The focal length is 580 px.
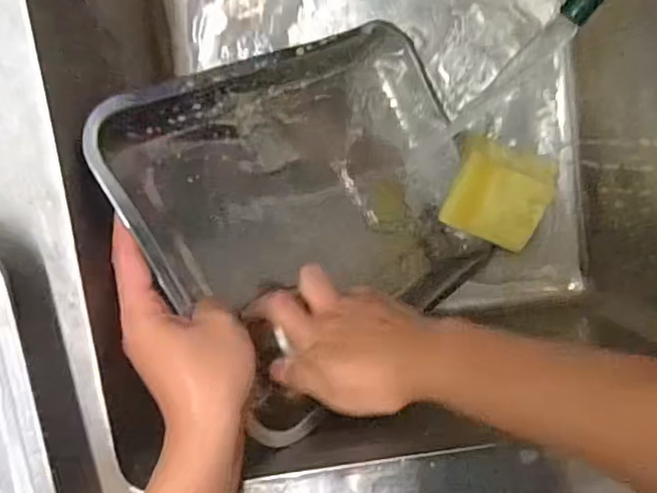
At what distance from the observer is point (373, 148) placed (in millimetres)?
621

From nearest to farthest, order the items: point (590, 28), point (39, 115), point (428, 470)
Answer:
1. point (39, 115)
2. point (428, 470)
3. point (590, 28)

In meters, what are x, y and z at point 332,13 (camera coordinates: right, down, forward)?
(0.005, -0.256, 0.631)

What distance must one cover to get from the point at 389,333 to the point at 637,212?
0.30 m

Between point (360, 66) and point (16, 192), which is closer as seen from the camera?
point (16, 192)

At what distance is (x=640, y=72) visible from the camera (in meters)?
0.52

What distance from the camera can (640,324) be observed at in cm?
56.6

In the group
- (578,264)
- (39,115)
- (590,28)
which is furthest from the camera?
(578,264)

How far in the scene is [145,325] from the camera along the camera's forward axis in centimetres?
36.7

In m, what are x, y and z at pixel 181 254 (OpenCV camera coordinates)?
(-0.118, 0.007, 0.466)

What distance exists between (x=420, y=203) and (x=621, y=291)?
22.7cm

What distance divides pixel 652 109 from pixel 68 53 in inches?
19.08

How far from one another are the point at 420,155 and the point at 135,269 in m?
0.37

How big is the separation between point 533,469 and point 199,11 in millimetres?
542

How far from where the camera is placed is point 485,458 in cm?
39.6

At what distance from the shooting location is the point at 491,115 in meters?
0.65

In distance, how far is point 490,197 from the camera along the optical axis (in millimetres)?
610

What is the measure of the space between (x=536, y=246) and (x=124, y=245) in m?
0.48

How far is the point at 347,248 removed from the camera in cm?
58.2

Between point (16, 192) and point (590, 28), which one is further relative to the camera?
point (590, 28)

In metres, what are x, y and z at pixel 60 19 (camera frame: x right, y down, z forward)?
(-0.182, -0.155, 0.394)

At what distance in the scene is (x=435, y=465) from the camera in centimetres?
39.6

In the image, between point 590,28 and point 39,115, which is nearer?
point 39,115
